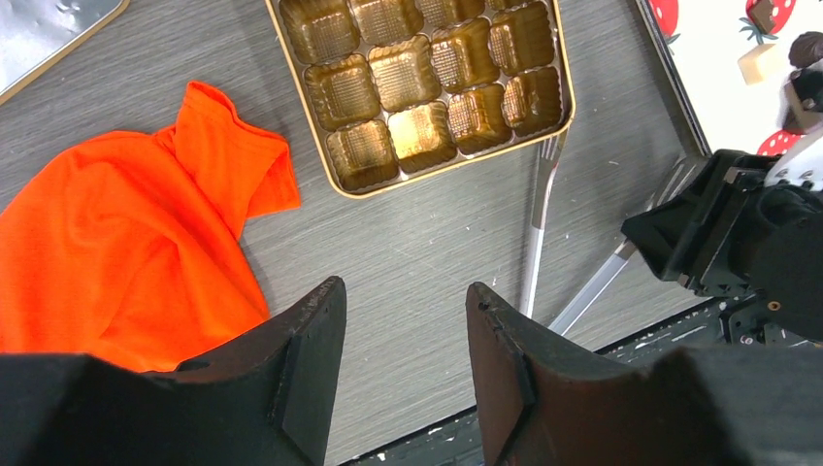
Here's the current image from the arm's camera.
[request] If the orange cloth @ (129,288) stays put, which way does the gold tin @ (433,78) go to reach it, right or left? Answer in JSON.
[reply] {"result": "left"}
[request] with the orange cloth @ (129,288) as reference, is the gold tin @ (433,78) up or down in the image
Answer in JSON.
[reply] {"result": "up"}
